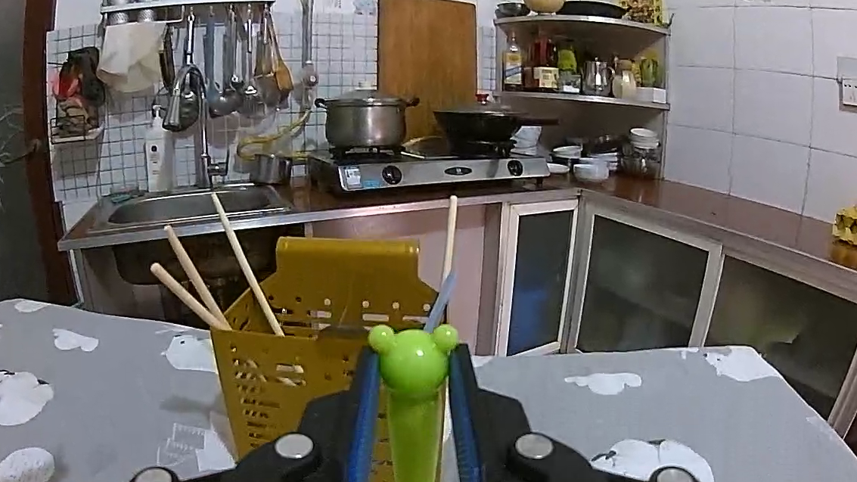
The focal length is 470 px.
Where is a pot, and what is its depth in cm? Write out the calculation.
Location: (361, 120)
Endpoints: (366, 89), (367, 147)
Span in the image = √((367 − 366)² + (147 − 89)²) = 58 px
True span ≈ 17.1 cm
Depth = focal length × true span ÷ span in the image = 470 × 17.1 ÷ 58 = 138.6 cm
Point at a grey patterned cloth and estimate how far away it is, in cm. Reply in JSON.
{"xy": [88, 400], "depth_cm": 35.3}
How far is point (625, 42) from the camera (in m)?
1.70
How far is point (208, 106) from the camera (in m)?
1.34
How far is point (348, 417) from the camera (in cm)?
8.6
